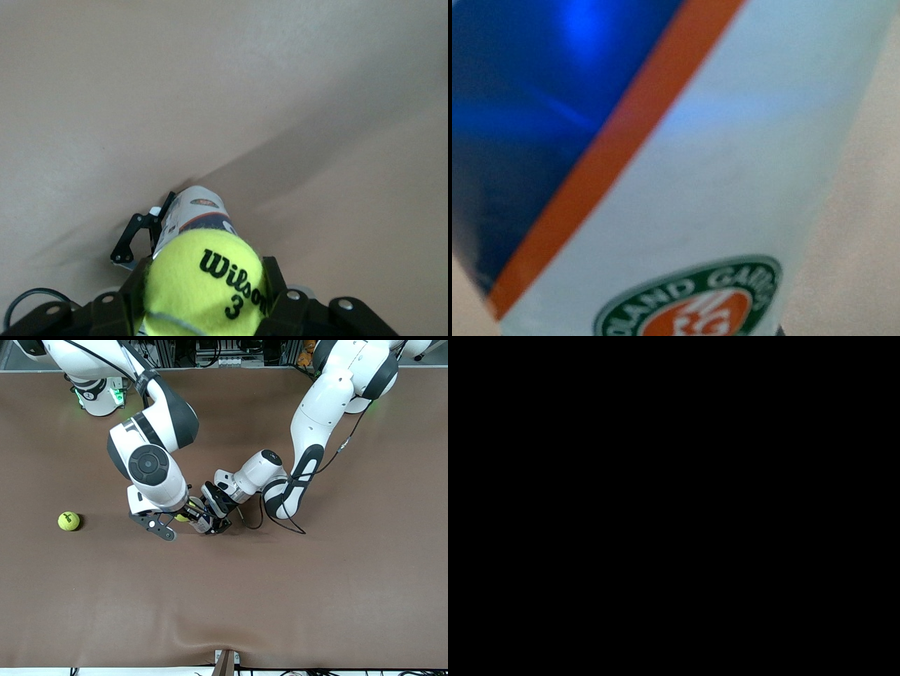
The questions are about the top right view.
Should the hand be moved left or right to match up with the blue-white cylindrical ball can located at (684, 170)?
Right.

